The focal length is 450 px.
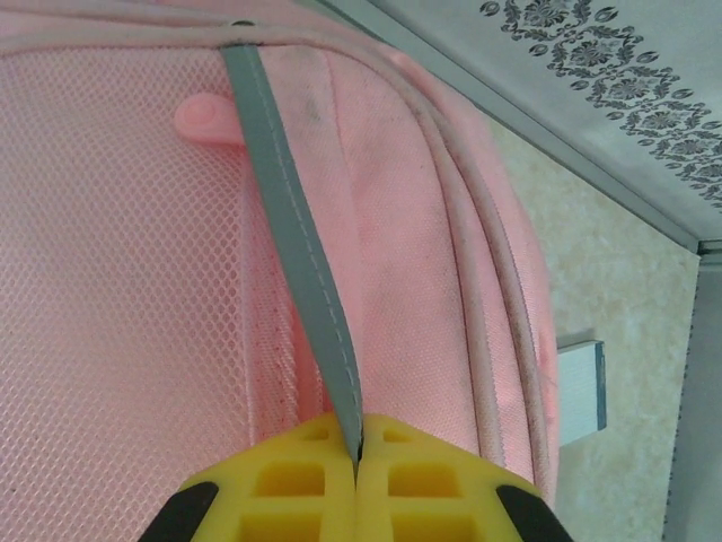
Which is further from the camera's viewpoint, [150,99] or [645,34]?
[645,34]

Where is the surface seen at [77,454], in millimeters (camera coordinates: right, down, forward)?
(-55, 36, 88)

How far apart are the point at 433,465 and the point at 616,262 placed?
0.51 metres

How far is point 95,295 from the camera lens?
92 millimetres

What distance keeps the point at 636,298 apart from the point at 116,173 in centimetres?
57.6

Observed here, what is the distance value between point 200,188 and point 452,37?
13.63 inches

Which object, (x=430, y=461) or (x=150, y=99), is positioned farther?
(x=150, y=99)

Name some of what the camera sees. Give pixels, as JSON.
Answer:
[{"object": "grey strap", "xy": [297, 227]}]

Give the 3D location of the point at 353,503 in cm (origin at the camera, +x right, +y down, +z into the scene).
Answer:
(0.0, 3.1, 6.1)

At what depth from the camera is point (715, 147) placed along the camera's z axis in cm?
43.3

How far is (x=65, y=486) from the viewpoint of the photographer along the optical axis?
0.09m

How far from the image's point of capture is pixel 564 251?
1.469 ft

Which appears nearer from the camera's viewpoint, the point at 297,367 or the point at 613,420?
the point at 297,367

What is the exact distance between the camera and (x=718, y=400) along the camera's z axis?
23.68 inches

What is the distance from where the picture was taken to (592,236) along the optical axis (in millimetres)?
474

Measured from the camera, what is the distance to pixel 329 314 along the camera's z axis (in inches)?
3.01

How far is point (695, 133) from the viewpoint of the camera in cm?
41.9

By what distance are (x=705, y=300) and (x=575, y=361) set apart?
0.36 metres
